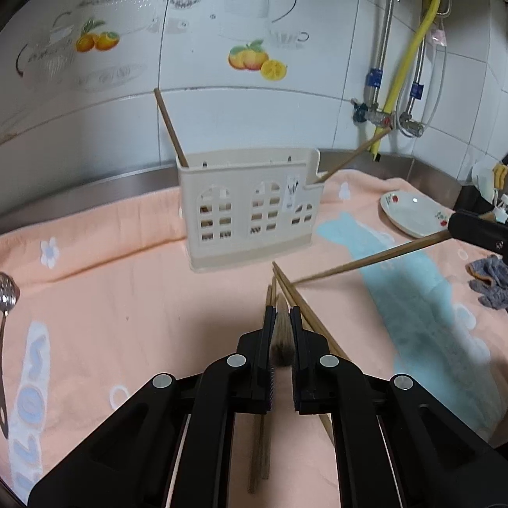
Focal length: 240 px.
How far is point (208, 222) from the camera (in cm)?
26.8
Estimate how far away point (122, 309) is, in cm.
23.6
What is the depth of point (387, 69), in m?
0.37
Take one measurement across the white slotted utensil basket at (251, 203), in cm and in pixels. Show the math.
True size ≈ 15.0 cm
Opposite edges: (247, 149), (260, 258)
Apparent size = √((260 − 247)² + (258 − 149)²) = 110 px
